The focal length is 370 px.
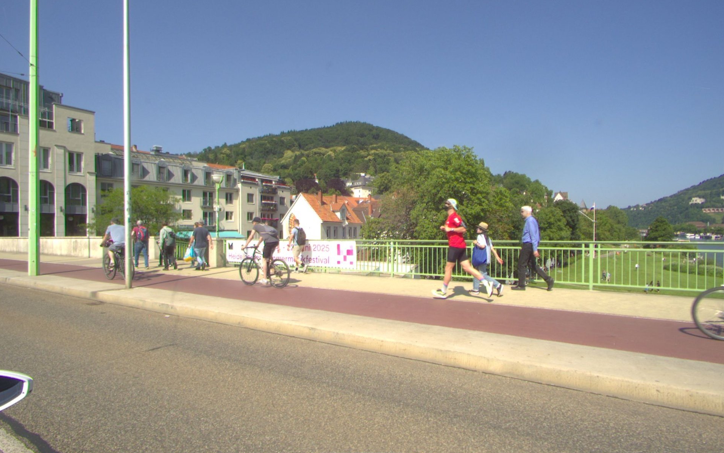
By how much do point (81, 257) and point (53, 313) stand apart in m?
14.6

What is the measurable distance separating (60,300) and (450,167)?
1085 inches

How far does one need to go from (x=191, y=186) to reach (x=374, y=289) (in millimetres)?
49328

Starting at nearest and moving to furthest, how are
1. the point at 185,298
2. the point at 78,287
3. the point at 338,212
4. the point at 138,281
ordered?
the point at 185,298 → the point at 78,287 → the point at 138,281 → the point at 338,212

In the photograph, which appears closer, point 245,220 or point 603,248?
point 603,248

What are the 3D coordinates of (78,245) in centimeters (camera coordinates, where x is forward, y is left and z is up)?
(2070, 1578, -99)

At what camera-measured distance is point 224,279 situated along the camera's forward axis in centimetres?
1065

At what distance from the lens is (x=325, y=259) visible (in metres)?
11.9

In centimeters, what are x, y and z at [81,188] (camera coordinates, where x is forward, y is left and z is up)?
(4148, 3120, 407)

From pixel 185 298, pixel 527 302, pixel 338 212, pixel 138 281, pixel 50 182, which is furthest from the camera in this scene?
pixel 338 212

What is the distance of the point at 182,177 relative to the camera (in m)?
50.9

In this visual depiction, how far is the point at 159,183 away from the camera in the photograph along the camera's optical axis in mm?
48226

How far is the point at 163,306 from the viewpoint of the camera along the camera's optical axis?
7.46m

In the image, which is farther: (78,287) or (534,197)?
(534,197)

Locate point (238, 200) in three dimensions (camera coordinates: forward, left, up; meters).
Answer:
(56.85, 18.85, 3.79)

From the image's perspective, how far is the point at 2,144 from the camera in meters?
36.5

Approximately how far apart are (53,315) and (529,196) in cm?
6216

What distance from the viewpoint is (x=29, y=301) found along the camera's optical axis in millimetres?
8618

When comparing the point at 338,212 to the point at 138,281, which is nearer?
the point at 138,281

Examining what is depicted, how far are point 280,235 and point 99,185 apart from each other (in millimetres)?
45111

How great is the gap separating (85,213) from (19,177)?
725 cm

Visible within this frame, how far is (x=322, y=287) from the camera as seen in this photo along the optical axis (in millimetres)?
8957

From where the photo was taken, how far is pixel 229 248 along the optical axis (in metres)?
14.3
